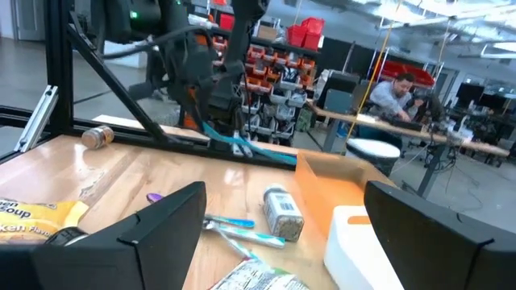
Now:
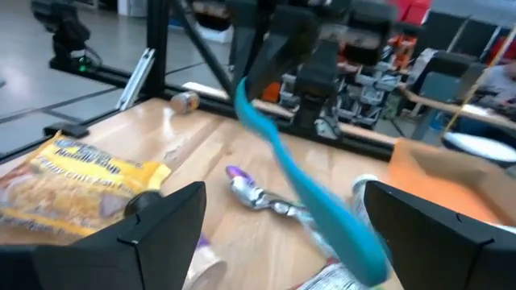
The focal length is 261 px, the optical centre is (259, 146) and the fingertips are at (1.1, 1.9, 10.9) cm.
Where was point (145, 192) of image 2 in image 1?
[63, 230]
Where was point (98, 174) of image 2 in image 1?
[5, 221]
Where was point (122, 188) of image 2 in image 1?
[35, 230]
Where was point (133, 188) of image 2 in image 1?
[47, 229]
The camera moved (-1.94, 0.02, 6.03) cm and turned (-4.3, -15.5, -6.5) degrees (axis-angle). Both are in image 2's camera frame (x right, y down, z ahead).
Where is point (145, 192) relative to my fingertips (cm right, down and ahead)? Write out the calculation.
In image 1: (63, 230)
Lens distortion: small
With the camera's turn undone = (63, 230) rotated by (4.3, 15.5, 6.5) degrees = (153, 183)
Shift in y = 183 - 192 = -9 px, too small to triangulate
Depth ≈ 26.2 cm
Right of the camera = (x - centre x) · depth / focal length = (145 - 259) · 26.2 / 261 = -11.4 cm
Down from the camera = (y - centre y) · depth / focal length = (192 - 146) · 26.2 / 261 = 4.6 cm
Offset = (right, down, depth) - fingertips = (-11.4, 4.6, 26.2) - (1.1, 1.9, 10.9) = (-12.5, 2.7, 15.3) cm
Would closing now pinch that exact spot? no
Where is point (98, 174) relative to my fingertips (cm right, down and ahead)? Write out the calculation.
In image 1: (5, 221)
Lens distortion: small, but the parallax is too slight for a reliable depth
Depth ≈ 27.2 cm
Right of the camera = (x - centre x) · depth / focal length = (98 - 259) · 27.2 / 261 = -16.8 cm
Down from the camera = (y - centre y) · depth / focal length = (174 - 146) · 27.2 / 261 = 2.9 cm
Offset = (right, down, depth) - fingertips = (-16.8, 2.9, 27.2) - (1.1, 1.9, 10.9) = (-17.9, 1.0, 16.3) cm
Would closing now pinch that exact spot? no
